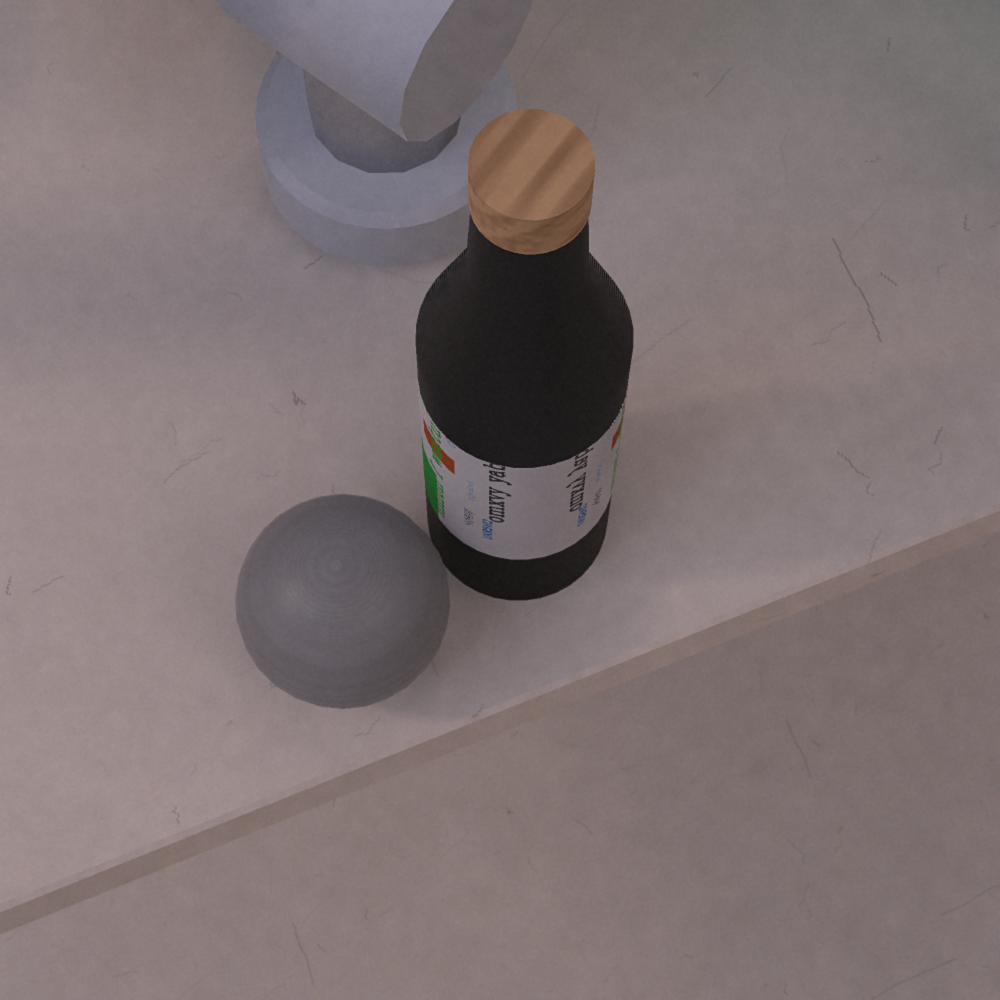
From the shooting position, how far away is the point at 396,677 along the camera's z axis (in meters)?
0.672

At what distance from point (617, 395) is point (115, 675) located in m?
0.208

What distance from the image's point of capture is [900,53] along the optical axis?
802 millimetres

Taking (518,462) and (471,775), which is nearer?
(518,462)

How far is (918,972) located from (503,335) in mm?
979

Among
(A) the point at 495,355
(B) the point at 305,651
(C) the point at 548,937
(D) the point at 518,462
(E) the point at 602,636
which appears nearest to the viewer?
(A) the point at 495,355

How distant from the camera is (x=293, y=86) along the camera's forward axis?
2.475ft

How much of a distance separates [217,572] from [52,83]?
198 mm

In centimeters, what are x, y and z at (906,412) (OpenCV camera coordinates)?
(13.8, -3.0, 75.0)

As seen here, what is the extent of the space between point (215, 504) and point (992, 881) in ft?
2.878

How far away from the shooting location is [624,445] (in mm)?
745

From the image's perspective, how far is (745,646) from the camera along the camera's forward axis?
4.993ft

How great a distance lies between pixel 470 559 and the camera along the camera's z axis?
27.56 inches

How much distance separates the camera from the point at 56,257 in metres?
0.769

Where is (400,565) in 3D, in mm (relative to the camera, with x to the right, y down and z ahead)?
(-30, 20, 664)

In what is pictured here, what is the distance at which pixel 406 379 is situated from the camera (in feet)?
2.471

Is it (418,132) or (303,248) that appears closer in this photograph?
(418,132)
